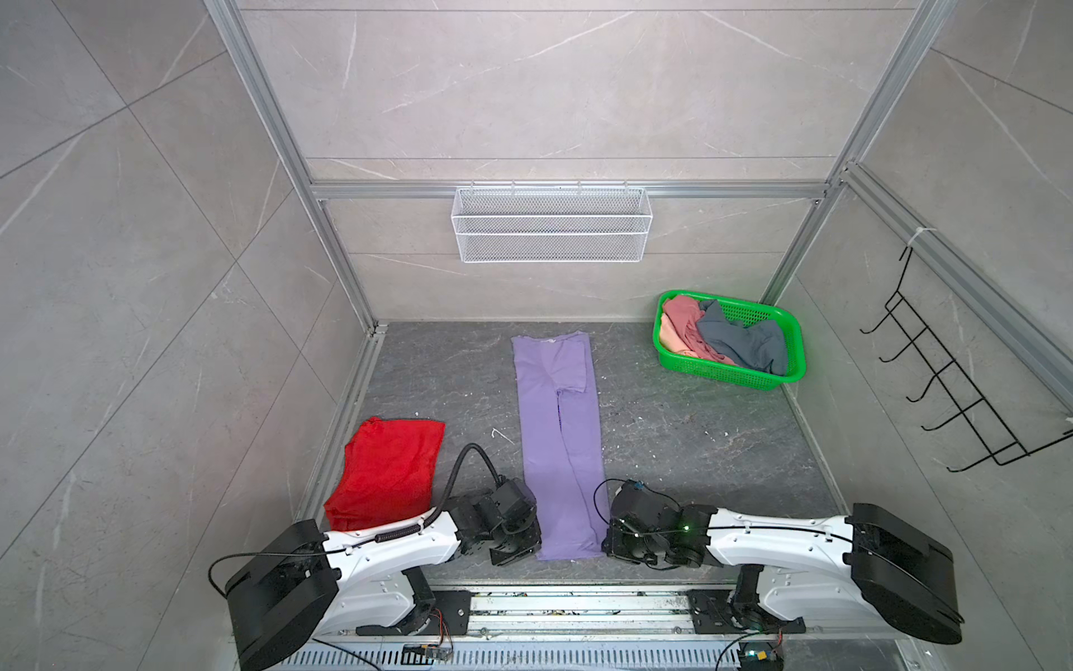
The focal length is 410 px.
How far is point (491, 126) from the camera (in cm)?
84.0
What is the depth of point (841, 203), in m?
0.935
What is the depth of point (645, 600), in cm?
76.9
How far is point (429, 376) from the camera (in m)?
1.101
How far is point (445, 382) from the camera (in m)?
1.093
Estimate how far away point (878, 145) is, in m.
0.841
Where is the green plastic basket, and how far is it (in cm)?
(720, 340), 105.8 cm
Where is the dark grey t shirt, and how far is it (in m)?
(761, 341), 1.090 m
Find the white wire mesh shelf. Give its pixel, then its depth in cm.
(489, 229), 89.5 cm
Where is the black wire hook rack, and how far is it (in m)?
(926, 348), 0.736 m
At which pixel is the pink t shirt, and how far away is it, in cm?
(680, 333), 105.9 cm
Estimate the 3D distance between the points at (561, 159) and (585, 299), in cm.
41.8
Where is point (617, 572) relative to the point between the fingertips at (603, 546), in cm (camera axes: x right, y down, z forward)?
2.3, 4.0, -2.3
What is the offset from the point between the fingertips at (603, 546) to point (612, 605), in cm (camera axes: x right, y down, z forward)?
0.9, 8.6, -5.4
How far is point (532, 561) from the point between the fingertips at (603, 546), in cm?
14.6
